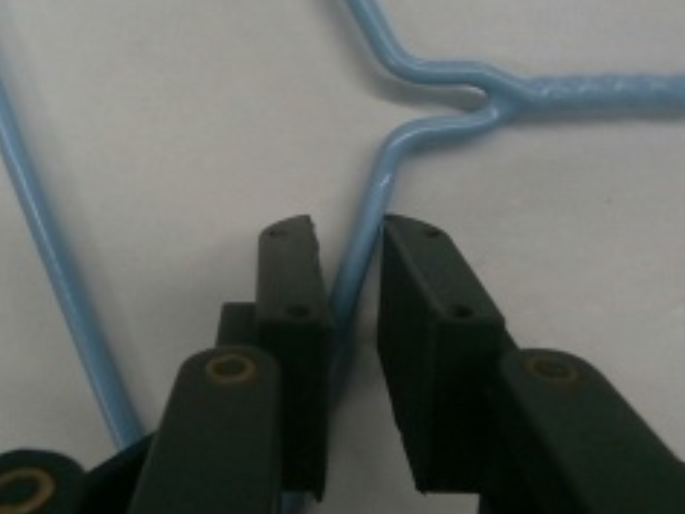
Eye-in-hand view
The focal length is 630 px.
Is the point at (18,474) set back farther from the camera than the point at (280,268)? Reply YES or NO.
NO

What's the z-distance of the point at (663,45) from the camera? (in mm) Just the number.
114

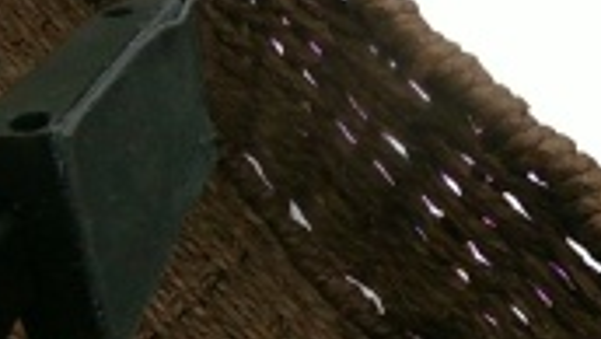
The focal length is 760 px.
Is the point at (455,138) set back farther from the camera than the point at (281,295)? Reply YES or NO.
NO

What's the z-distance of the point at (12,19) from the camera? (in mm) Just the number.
264

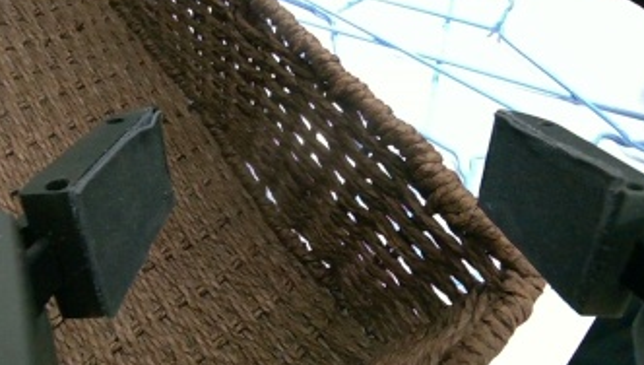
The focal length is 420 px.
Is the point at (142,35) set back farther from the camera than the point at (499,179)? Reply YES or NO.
YES

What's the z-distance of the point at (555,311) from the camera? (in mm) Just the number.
262

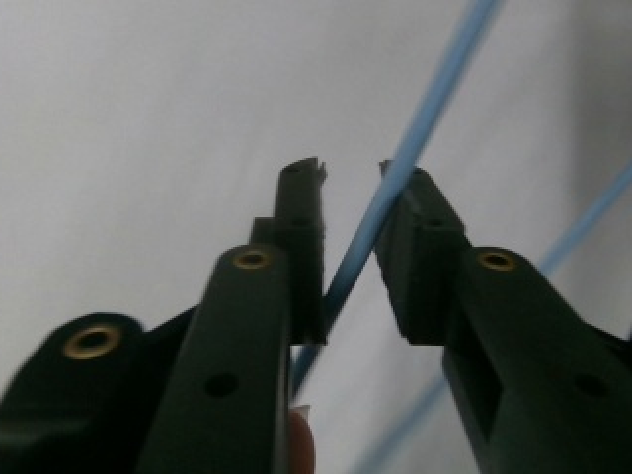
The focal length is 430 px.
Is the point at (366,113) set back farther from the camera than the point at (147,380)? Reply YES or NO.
YES

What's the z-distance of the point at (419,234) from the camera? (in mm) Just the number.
85

